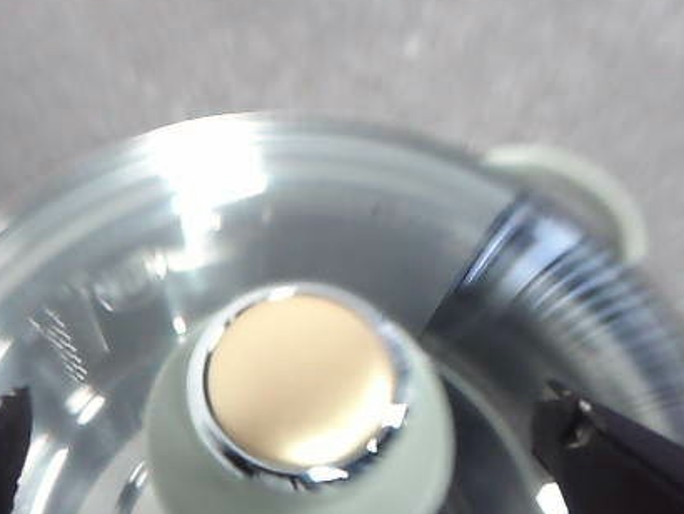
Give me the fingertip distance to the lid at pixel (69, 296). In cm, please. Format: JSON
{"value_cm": 12.9}
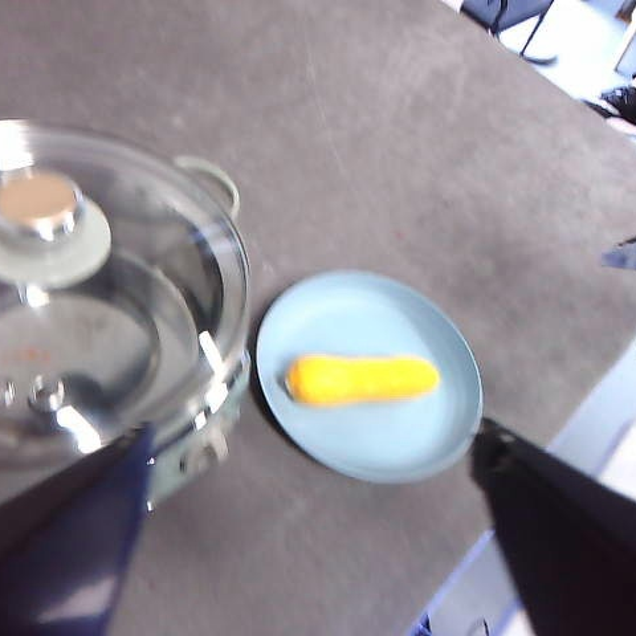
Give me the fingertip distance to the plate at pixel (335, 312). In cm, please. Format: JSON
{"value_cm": 42.6}
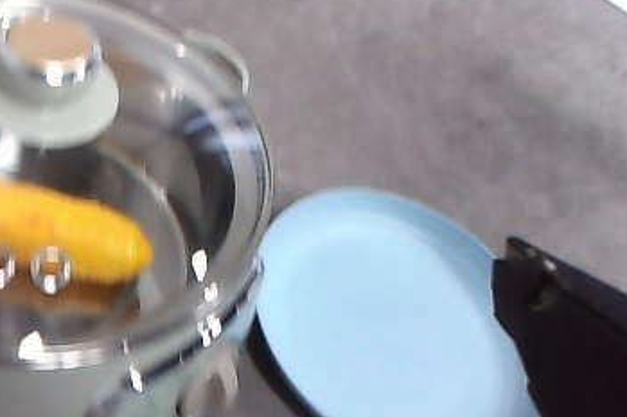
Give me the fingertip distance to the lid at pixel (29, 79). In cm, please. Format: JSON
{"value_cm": 24.4}
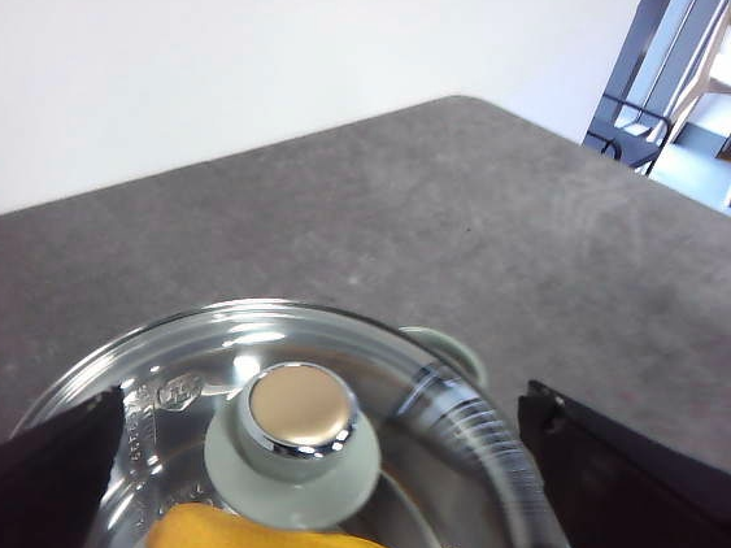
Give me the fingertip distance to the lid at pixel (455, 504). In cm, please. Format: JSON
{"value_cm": 22.9}
